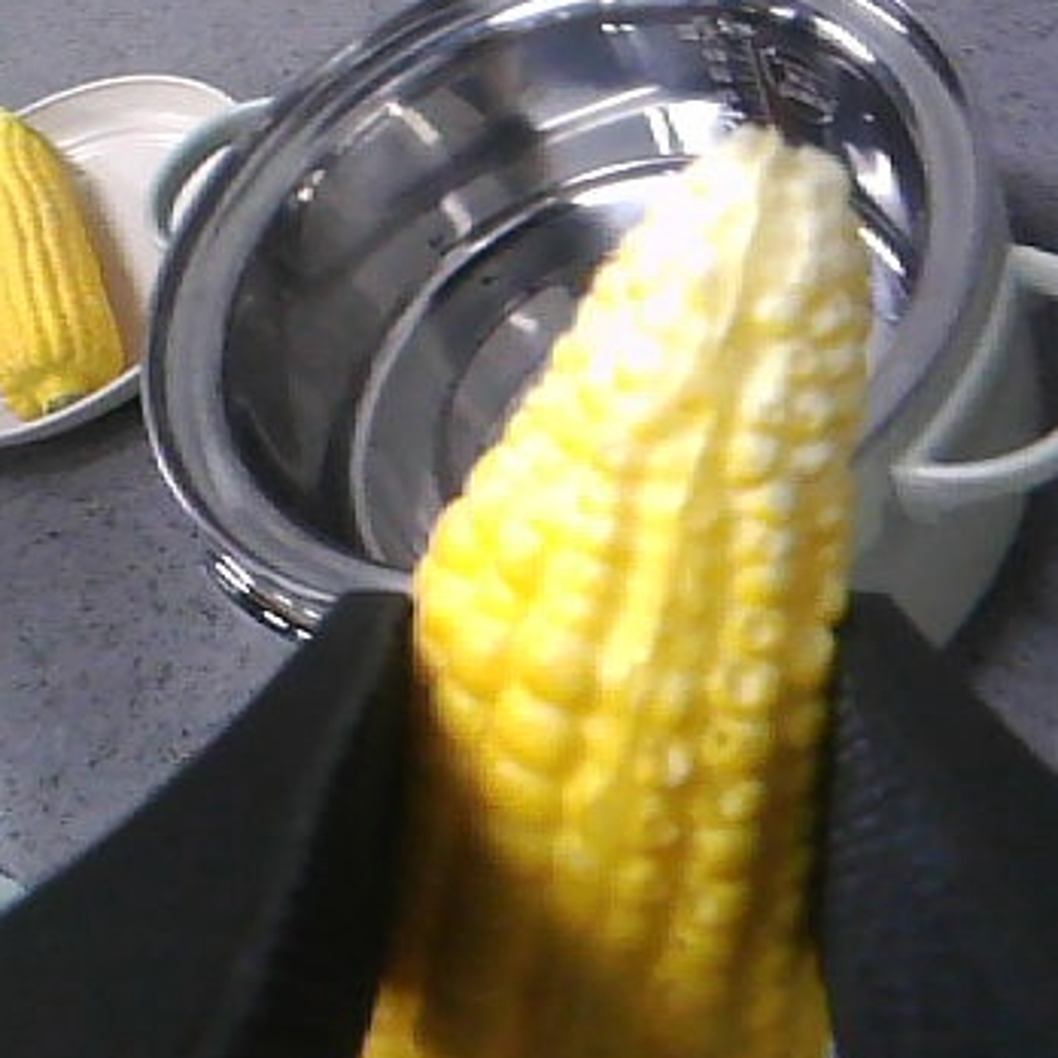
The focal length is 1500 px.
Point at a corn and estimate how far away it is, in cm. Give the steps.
Location: (636, 563)
Edge pixels: (419, 607), (831, 631)
Apparent size = sqrt((831 - 419)**2 + (631 - 607)**2) = 413 px
True size ~ 2.9 cm
Depth = focal length * true size / apparent size = 1500 * 2.9 / 413 = 10.5 cm
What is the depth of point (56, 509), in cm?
55.7
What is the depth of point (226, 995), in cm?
6.6
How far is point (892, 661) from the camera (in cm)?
10.1
